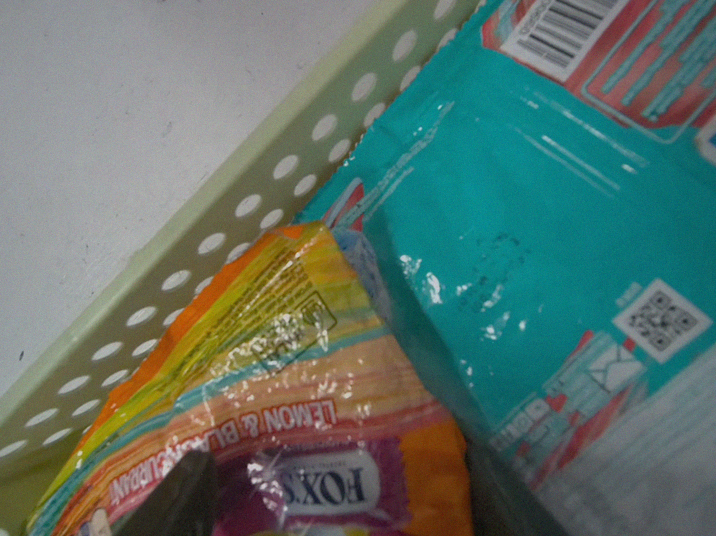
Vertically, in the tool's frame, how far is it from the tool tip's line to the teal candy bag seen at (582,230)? According to the wrist camera, the teal candy bag seen at (582,230) sits relative to the claw's center line at 4.5 cm up.
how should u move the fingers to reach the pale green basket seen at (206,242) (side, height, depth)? The displacement from the fingertips to the pale green basket seen at (206,242) in the end-effector frame is 3.6 cm to the left, 3.2 cm up and 4.3 cm forward.
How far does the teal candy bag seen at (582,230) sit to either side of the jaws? To line the gripper up with the teal candy bag seen at (582,230), it needs to move 6.0 cm to the right.
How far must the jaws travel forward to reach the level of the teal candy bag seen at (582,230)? The forward distance from the fingertips along the gripper's axis to the teal candy bag seen at (582,230) is 2.6 cm.
